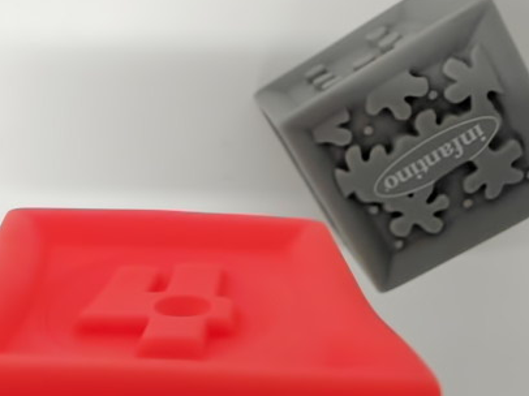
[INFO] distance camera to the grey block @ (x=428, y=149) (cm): 15.7
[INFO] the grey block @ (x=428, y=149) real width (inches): 2.2
